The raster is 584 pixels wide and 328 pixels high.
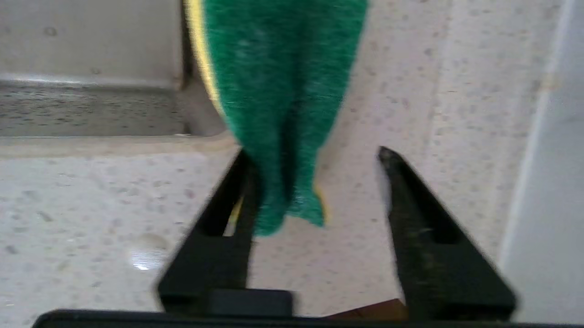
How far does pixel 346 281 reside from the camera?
15.7 centimetres

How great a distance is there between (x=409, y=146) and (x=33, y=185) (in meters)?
0.151

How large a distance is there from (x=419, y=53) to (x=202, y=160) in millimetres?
108

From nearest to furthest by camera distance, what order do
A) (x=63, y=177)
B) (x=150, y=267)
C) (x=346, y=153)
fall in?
(x=63, y=177), (x=150, y=267), (x=346, y=153)

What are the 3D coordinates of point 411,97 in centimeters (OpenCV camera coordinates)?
(5.6, -3.2, 13.7)

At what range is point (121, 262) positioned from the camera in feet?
0.360

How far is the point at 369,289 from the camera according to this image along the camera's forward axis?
0.547ft

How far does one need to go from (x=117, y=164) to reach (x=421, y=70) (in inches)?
5.24

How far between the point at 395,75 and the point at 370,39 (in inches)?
0.78

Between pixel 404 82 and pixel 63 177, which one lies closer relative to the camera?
pixel 63 177

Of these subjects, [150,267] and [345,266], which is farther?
[345,266]

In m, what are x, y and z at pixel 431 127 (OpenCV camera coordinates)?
(0.069, -0.020, 0.147)

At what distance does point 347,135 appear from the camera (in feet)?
0.441

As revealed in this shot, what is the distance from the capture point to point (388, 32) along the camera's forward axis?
0.428ft

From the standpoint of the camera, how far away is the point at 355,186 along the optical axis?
14.2cm

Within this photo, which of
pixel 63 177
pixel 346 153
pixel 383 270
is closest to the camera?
pixel 63 177

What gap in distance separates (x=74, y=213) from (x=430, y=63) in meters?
0.158

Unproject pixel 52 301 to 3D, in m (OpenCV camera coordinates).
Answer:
(-0.086, 0.048, 0.105)

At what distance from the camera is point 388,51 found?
13.1cm

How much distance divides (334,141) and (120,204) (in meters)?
0.089

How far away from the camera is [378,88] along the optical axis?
0.132 m

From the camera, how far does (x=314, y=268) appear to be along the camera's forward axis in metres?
0.148

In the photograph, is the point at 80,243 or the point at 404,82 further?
the point at 404,82
